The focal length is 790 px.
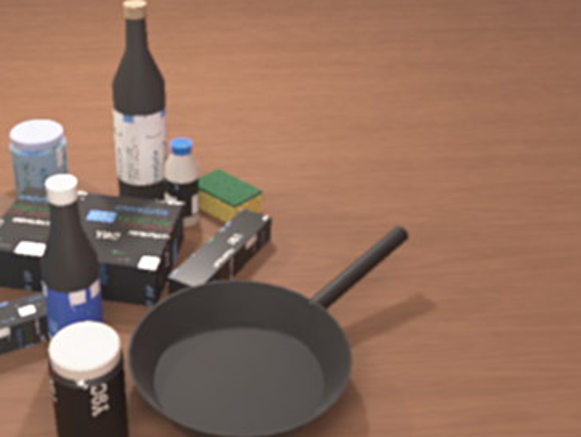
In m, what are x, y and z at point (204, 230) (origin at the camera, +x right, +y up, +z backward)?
(-0.122, -0.017, -1.129)

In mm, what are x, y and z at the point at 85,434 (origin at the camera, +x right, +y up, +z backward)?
(-190, -200, -740)

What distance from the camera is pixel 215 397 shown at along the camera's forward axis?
860mm

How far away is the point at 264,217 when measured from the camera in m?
1.097

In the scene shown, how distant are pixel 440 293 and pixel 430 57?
82.8 cm

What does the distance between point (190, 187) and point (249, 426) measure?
38.5 cm

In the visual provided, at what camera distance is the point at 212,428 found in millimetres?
825

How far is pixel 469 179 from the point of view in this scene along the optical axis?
129.1 centimetres

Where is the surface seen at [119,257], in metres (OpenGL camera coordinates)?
(-0.209, -0.048, -0.963)

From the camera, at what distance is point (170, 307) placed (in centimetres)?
92.9

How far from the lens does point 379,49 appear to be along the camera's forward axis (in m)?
1.761

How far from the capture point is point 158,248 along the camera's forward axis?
984mm

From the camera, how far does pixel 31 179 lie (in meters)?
1.138

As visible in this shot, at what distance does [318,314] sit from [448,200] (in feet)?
1.286

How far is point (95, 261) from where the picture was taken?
0.823 m
